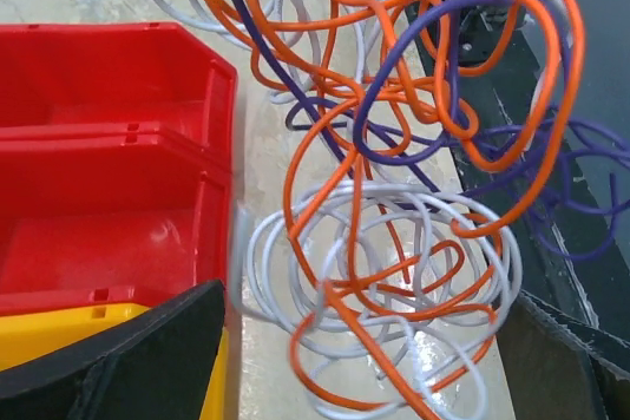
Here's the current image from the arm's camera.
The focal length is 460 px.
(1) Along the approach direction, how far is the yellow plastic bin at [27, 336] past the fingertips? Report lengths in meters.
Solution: Around 0.036 m to go.
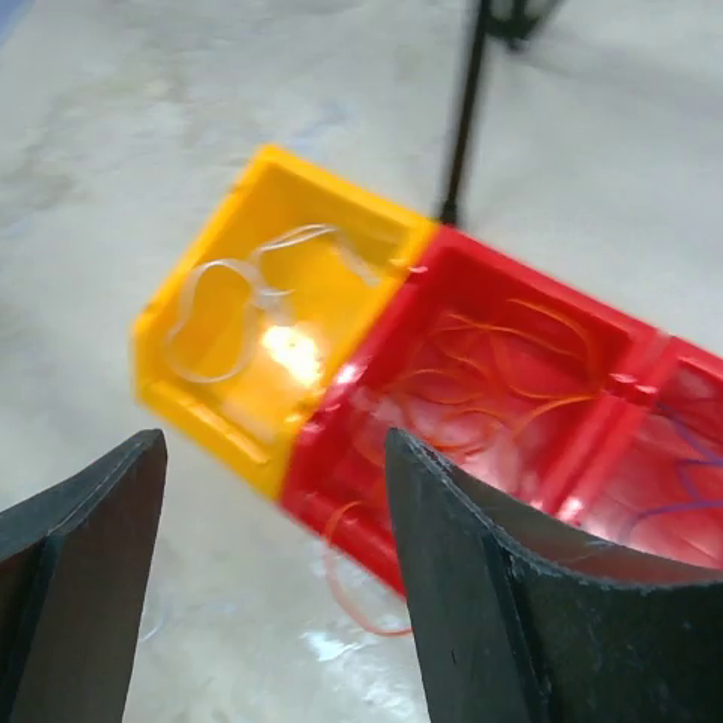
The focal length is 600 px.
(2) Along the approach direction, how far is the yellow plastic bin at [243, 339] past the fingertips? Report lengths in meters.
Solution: Around 0.199 m to go.
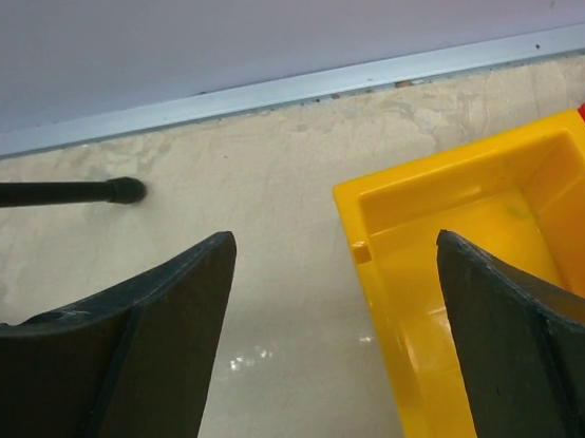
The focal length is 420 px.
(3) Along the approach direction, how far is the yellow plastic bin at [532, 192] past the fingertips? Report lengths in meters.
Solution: Around 0.073 m to go.
